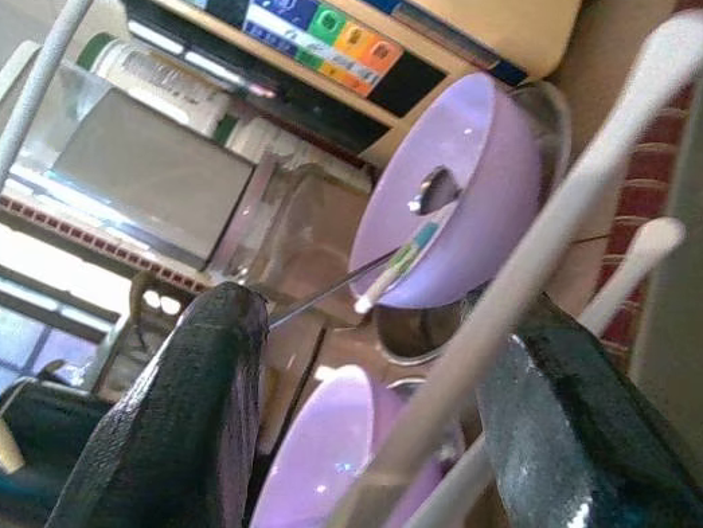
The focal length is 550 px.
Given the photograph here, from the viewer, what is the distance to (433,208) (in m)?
0.343

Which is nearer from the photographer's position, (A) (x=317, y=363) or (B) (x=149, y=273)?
(A) (x=317, y=363)

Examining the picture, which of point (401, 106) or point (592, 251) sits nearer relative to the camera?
point (592, 251)

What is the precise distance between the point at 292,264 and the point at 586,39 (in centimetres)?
25.6

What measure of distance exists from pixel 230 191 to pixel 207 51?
111mm

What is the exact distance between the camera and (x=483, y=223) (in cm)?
26.0

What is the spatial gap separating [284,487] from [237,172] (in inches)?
9.90

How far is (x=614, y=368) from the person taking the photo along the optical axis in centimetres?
7.1

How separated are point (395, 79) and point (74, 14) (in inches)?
8.83

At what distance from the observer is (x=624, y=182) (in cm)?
25.6

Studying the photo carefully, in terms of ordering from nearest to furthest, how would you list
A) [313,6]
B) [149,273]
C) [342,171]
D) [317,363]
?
[313,6]
[342,171]
[317,363]
[149,273]

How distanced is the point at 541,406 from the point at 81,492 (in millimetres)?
55

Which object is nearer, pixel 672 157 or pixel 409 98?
pixel 672 157

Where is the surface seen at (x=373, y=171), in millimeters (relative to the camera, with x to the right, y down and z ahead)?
(20, -88, 513)

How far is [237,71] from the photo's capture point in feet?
1.428

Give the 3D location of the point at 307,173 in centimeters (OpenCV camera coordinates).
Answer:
(-3.7, -7.5, 44.8)

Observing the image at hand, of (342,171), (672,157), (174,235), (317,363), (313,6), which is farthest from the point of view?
(317,363)

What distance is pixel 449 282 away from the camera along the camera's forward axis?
271mm

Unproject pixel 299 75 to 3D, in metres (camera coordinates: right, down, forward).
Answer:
(-0.039, -0.140, 0.400)

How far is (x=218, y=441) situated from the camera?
0.060 m

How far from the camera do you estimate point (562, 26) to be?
1.041ft

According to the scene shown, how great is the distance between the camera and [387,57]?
13.57 inches

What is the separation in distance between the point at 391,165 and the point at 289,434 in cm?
19.0
